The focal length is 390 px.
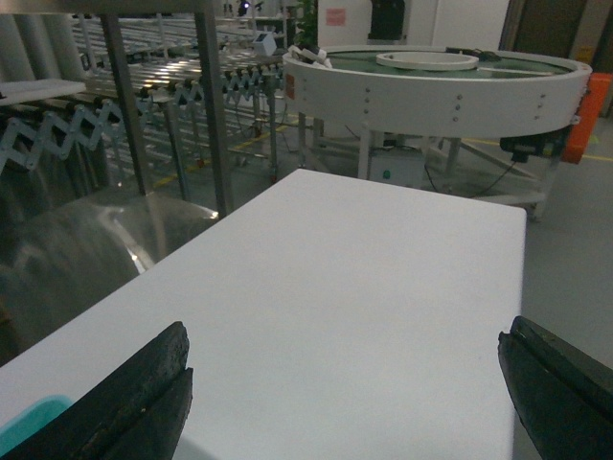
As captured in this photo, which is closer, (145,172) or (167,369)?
(167,369)

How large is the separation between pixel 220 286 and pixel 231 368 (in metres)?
0.15

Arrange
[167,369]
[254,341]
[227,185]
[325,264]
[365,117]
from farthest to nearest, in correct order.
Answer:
[365,117]
[227,185]
[325,264]
[254,341]
[167,369]

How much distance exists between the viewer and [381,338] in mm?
455

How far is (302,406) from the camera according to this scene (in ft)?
1.23

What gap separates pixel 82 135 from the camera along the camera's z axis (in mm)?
1428

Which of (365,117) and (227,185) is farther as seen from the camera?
(365,117)

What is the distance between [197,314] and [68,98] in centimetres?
142.8

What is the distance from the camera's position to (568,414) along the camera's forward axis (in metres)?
0.08

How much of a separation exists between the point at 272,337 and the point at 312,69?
166.3cm

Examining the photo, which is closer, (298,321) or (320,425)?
(320,425)

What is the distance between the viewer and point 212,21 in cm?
100.6

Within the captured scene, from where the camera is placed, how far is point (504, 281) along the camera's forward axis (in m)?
0.55

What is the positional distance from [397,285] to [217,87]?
0.83 meters

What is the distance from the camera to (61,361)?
1.380 feet

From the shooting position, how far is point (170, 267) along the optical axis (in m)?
0.57

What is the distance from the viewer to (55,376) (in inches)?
15.92

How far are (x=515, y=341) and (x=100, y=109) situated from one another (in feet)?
5.64

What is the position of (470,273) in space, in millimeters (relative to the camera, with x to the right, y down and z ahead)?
(226, 50, 564)

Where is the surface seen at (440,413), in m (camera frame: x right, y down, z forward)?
(0.119, 0.166, 0.368)

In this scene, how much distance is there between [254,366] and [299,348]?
54mm

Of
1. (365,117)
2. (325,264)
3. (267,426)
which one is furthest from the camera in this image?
(365,117)

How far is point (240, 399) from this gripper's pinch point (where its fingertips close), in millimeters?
323

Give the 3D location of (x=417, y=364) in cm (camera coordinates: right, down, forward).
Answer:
(11.0, 13.6, 42.0)

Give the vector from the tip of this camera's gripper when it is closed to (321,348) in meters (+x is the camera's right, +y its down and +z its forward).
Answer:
(-0.002, 0.101, 0.341)

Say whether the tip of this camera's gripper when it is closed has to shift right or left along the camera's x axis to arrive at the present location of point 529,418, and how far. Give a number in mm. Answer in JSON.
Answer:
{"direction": "right", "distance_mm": 43}

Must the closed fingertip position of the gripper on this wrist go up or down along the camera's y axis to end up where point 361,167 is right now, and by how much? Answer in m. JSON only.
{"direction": "up", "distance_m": 0.369}
